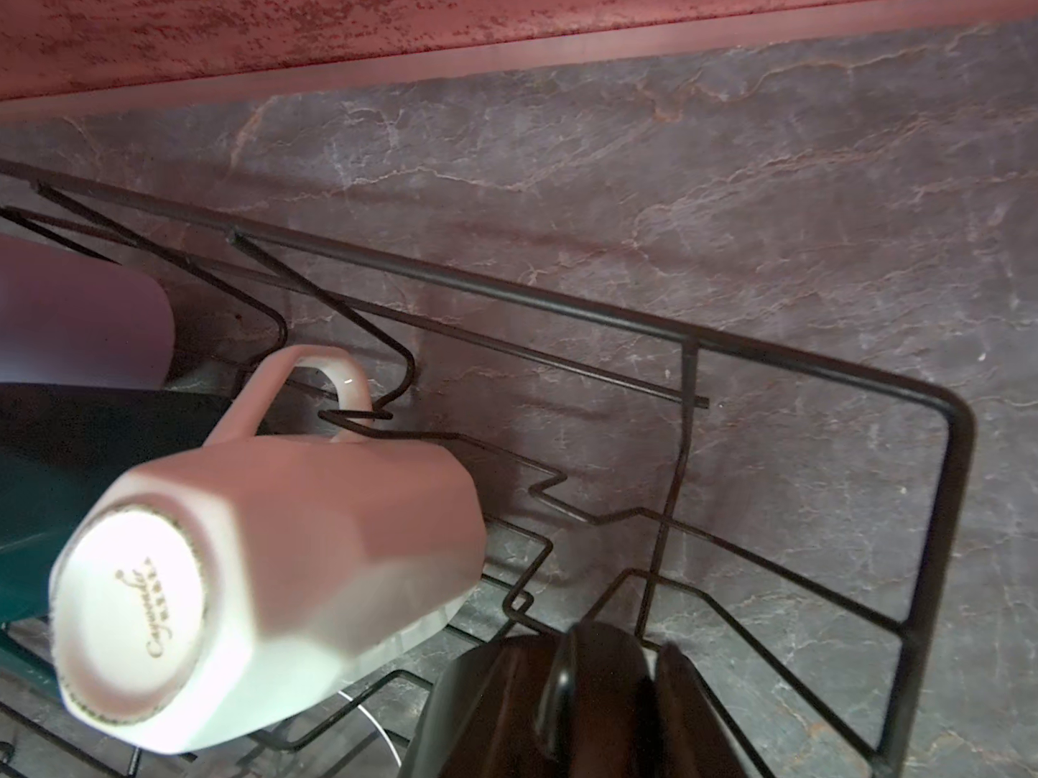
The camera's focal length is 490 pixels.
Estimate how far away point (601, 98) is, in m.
0.249
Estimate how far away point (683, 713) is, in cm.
7.1
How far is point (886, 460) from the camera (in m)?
0.210
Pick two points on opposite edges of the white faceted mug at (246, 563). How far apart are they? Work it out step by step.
Physical span ~ 7.3 cm
Endpoints: (161, 458), (343, 684)
Span in the image = sqrt((343 - 161)**2 + (684 - 458)**2) = 290 px
